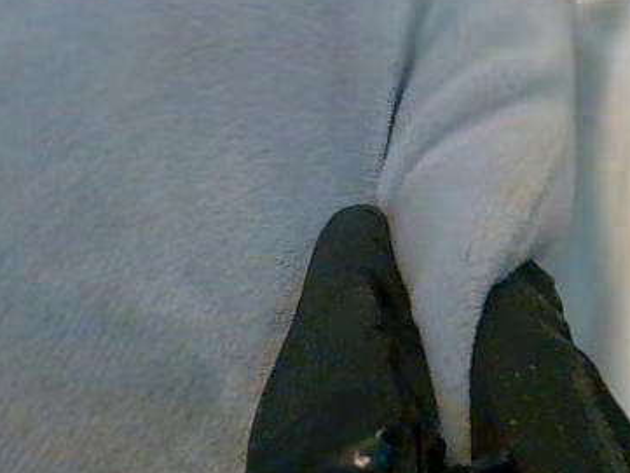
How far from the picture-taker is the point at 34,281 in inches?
3.68

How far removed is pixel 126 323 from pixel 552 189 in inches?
2.20

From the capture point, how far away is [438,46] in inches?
4.34

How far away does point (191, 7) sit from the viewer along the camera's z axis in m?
0.118

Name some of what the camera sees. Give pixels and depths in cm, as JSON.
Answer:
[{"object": "grey pillow", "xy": [65, 130], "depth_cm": 10.5}]

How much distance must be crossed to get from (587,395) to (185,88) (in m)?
0.075

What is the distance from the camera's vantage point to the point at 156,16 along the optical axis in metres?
0.116

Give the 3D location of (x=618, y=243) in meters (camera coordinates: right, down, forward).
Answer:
(0.107, 0.003, 0.243)

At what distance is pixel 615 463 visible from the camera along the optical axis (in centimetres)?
6.0

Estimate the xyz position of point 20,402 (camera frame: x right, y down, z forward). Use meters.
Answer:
(-0.034, 0.019, 0.087)

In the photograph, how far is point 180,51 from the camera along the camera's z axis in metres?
0.114

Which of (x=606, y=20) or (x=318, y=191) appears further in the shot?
(x=606, y=20)

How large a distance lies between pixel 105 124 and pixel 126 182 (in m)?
0.011

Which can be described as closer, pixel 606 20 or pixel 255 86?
pixel 255 86

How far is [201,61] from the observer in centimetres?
11.4

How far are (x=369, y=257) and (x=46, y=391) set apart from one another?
0.137ft

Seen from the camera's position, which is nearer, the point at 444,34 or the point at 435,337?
the point at 435,337

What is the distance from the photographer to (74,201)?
99 mm
